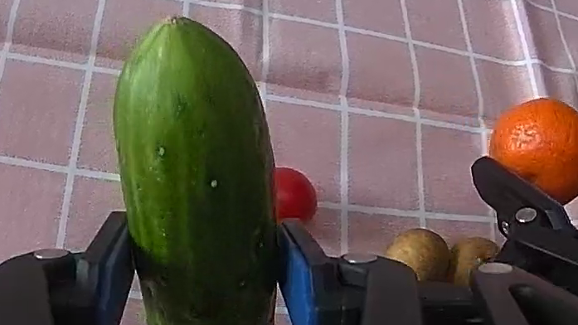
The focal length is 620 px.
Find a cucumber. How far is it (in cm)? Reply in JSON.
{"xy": [194, 184], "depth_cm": 11.0}
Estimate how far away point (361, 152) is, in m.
0.268
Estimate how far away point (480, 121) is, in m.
0.288
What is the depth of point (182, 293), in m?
0.120
